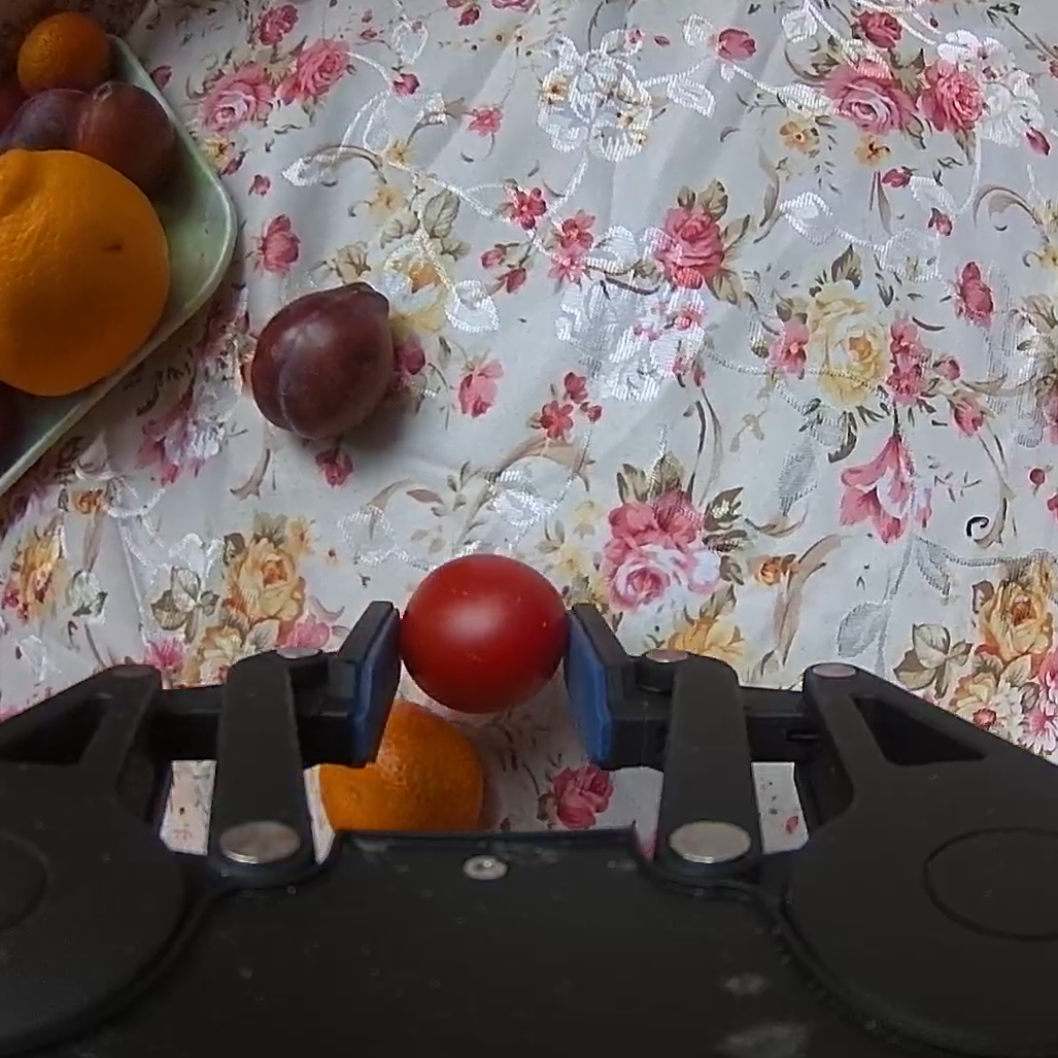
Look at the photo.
[request] On the screen, to get to the lone plum, which vertical direction does the red tomato at (484,632) need to take?
[reply] Up
[request] If the robot picked up the red tomato at (484,632), which horizontal direction would it need to carry it to reach the lone plum?
[reply] Left
[request] left or right: which way should the green tray at (201,242) move to be centred horizontally in the shot?
[reply] Right
[request] In the robot's view, is the red tomato at (484,632) narrower than 50 millimetres? True or false?
[reply] True
[request] Determine if the small mandarin sits right or left of the green tray at (201,242) in the picture.
[reply] Right
[request] Answer up or down. In the frame, which way is the lone plum from the small mandarin?
[reply] Up
[request] To get to the green tray at (201,242), does the small mandarin need to travel up or down in the frame?
[reply] Up
[request] Suppose the fingers open to 20 millimetres. Is the lone plum too wide to slip between them? True or false?
[reply] True
